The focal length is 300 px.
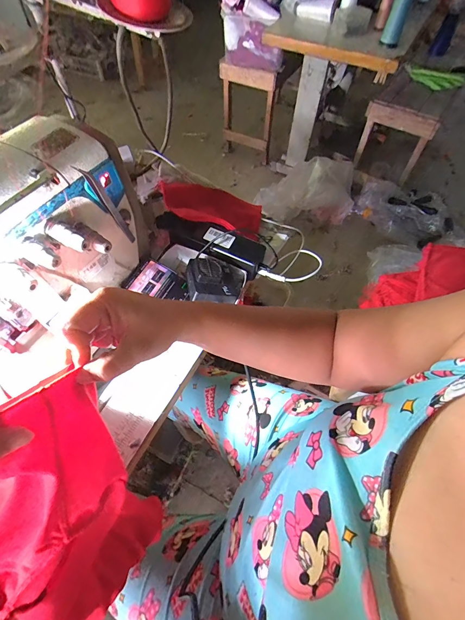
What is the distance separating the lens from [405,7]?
1.020m

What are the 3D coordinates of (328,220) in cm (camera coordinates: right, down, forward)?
(56.6, -53.1, 178.4)

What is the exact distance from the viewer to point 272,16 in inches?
54.36

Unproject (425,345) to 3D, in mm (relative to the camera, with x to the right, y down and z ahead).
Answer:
(150, 28, 235)

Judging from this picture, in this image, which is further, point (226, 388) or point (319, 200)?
point (319, 200)

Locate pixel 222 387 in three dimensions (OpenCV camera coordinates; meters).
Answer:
(-0.018, 0.148, 0.579)

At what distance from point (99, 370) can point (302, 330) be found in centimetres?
20.8

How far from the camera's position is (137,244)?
0.474 m

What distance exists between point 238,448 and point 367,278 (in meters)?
1.219

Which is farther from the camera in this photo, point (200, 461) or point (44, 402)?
point (200, 461)

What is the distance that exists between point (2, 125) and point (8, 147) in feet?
8.182

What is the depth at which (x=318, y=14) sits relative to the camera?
1244mm

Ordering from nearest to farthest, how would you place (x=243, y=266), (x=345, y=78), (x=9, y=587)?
(x=9, y=587)
(x=243, y=266)
(x=345, y=78)

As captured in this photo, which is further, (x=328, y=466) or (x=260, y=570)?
(x=260, y=570)

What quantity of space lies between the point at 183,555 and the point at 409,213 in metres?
1.856

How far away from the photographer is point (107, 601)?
31.1cm

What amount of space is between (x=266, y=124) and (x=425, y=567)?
2142 mm

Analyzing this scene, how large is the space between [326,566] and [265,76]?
1.996 metres

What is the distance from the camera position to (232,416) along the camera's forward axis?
542 mm

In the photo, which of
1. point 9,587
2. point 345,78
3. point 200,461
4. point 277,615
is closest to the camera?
point 277,615

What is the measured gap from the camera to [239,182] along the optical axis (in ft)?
6.139

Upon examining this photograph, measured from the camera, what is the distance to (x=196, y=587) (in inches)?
15.86

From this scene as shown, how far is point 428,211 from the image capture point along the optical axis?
5.661 ft
